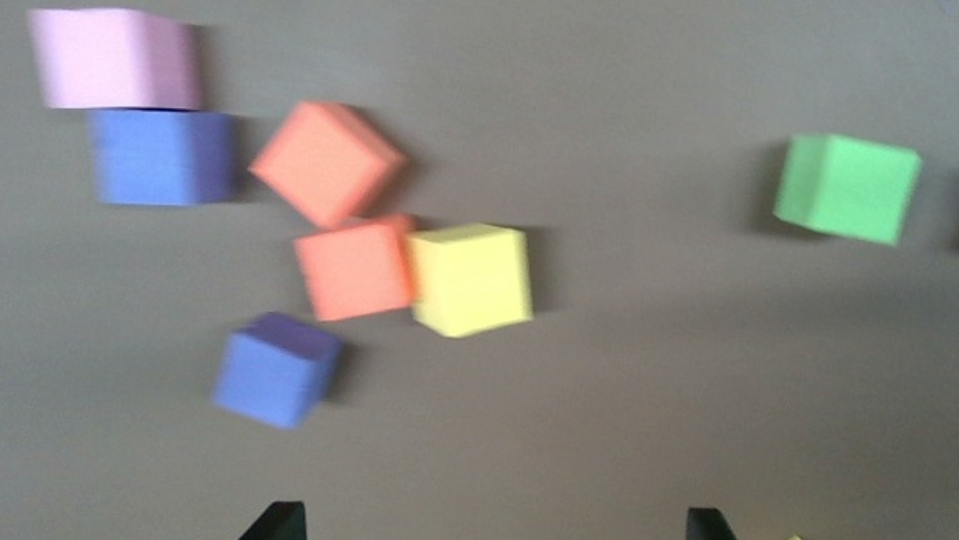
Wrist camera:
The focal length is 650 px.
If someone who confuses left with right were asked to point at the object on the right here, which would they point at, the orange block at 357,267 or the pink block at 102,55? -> the pink block
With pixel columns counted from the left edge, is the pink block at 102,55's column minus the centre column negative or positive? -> negative
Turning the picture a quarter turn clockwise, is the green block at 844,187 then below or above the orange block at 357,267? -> below
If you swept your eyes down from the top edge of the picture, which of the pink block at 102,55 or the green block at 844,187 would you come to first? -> the pink block
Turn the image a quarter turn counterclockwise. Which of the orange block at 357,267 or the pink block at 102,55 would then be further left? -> the pink block
